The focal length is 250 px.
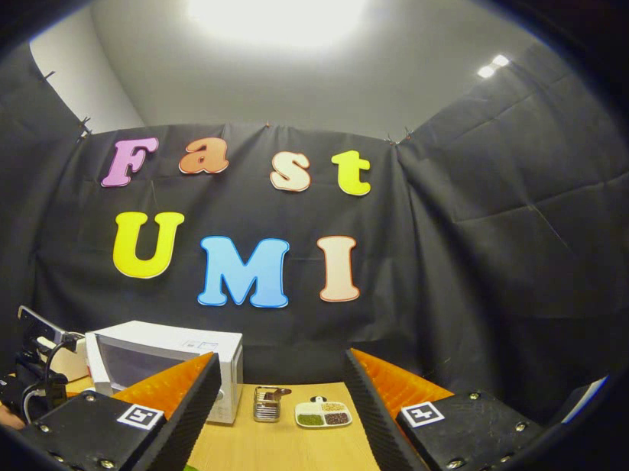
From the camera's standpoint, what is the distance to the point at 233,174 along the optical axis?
3.253ft

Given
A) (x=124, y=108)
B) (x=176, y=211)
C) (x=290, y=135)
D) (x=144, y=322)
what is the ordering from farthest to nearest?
1. (x=124, y=108)
2. (x=290, y=135)
3. (x=176, y=211)
4. (x=144, y=322)

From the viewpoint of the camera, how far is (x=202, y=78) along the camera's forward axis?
66.89 inches

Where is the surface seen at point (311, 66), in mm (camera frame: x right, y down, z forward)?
(41, -1654, 1648)

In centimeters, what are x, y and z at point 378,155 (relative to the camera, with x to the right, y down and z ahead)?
(34.9, -48.2, 121.4)

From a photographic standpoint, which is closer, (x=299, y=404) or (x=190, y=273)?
(x=299, y=404)

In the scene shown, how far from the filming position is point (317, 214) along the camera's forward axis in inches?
40.16

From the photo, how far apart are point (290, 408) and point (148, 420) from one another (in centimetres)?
70.6

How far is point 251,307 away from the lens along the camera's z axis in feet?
2.75

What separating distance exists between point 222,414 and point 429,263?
90.6 cm

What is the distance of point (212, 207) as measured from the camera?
0.92 meters

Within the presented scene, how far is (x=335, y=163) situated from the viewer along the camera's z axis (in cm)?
113.4

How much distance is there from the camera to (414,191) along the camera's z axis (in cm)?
107.6

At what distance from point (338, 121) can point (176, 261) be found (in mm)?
2263

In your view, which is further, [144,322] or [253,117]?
[253,117]

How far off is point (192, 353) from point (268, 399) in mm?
255

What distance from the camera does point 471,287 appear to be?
725mm
